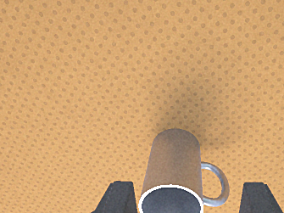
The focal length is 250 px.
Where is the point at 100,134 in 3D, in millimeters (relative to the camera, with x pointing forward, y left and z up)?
(363, 56, -42)

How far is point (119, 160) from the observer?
1.241 ft

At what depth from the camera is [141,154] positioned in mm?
367

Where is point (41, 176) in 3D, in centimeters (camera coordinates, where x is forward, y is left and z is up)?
(41.9, 15.7, -11.6)

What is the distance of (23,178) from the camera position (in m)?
0.427

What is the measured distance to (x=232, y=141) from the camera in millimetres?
332

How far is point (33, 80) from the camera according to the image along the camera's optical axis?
0.343 metres

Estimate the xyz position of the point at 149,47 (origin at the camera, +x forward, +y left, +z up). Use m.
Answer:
(0.297, -0.011, 0.066)

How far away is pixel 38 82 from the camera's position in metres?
0.343

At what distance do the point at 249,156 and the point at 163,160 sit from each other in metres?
0.143

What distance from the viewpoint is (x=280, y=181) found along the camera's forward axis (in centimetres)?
34.8

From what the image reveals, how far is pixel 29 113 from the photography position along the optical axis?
14.42 inches

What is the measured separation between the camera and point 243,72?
0.289 metres
